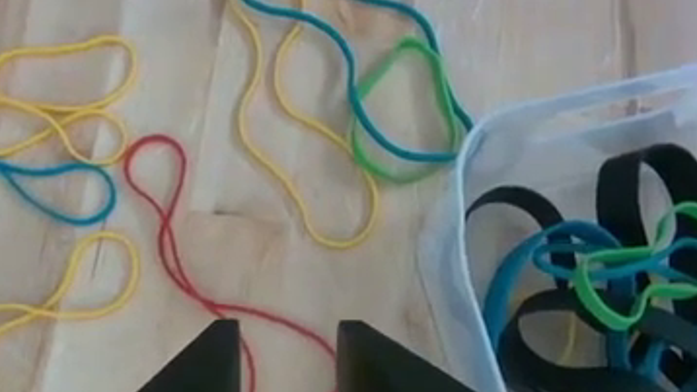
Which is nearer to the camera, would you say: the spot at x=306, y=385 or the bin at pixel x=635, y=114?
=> the spot at x=306, y=385
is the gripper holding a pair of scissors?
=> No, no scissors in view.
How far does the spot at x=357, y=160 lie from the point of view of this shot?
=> roughly 282 millimeters
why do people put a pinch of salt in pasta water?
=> To season the pasta.
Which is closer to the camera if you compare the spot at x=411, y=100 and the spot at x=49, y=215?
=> the spot at x=49, y=215
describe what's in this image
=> Yellow, blue, green and red rubber bands lie on a light wooden surface beside a translucent plastic bin holding black, blue and green bands, with dark gripper fingers at the bottom edge.
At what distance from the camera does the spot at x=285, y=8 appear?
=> roughly 299 millimeters
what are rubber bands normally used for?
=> Holding or bundling things together.
